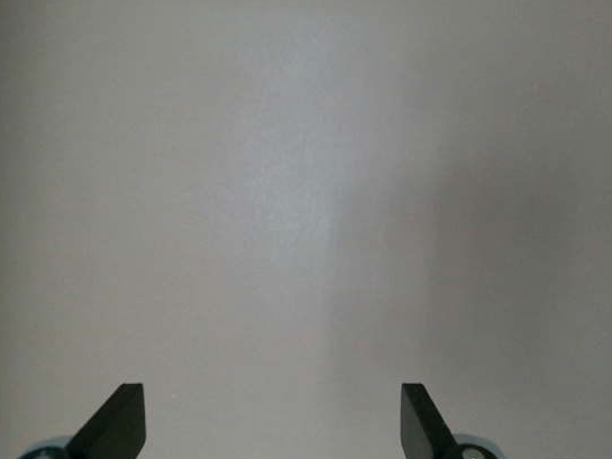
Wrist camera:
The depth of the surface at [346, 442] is 41.7 centimetres.
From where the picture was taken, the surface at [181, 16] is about 40.0 centimetres away.
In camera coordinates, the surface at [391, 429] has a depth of 41.0 centimetres.
